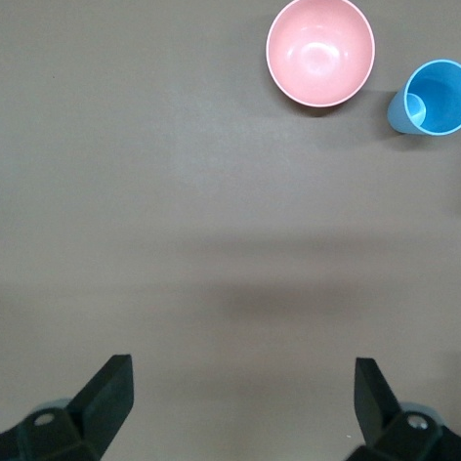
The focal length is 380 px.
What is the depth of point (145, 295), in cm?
55.9
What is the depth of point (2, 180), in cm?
53.4
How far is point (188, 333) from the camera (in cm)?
56.9
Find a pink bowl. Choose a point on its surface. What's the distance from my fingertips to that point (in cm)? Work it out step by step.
Where the fingertips would meet: at (247, 365), depth ≈ 16.4 cm
Pink bowl: at (320, 46), depth ≈ 50.0 cm
Forward = object depth − fingertip depth = 50.0 − 16.4 = 33.6 cm
Right of the fingertips ≈ 7.6 cm
Down from the fingertips ≈ -30.2 cm
Straight-line distance = √(forward² + right² + down²) = √(33.6² + 7.6² + (-30.2)²) = 45.8 cm
